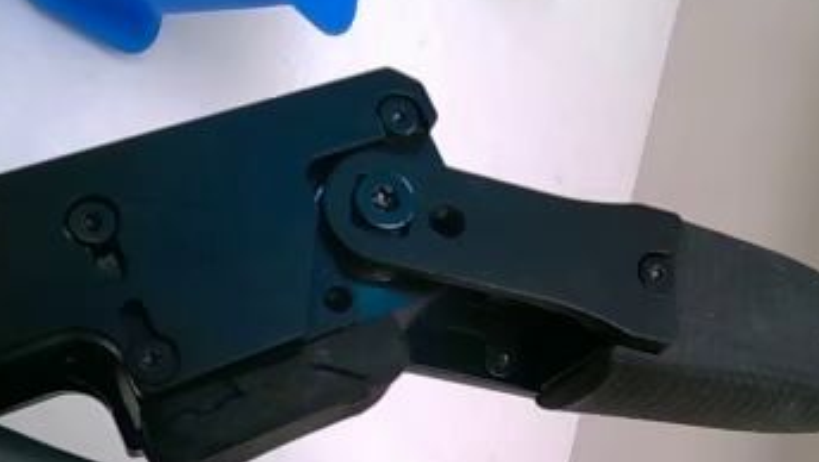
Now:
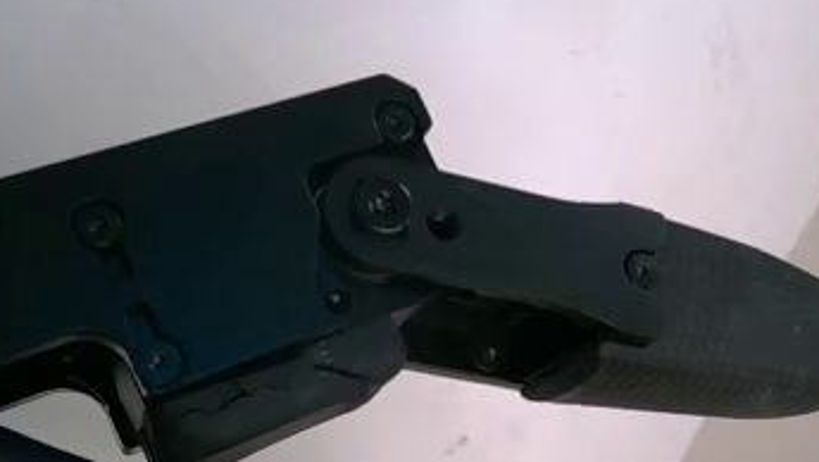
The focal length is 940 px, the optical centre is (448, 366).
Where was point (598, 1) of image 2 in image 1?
hidden
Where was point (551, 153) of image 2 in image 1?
hidden
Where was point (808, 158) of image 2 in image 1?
hidden
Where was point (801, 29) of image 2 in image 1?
hidden
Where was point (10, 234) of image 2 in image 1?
on the gripper
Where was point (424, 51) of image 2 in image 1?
hidden
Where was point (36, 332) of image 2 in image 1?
on the gripper
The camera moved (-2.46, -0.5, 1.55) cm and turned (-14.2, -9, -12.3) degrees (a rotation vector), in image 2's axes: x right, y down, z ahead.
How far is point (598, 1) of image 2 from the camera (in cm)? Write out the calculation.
In image 1: hidden, so can't triangulate
Depth by eye ≈ 30.5 cm
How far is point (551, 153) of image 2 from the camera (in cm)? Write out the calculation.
In image 1: hidden, so can't triangulate
Depth by eye ≈ 31.6 cm
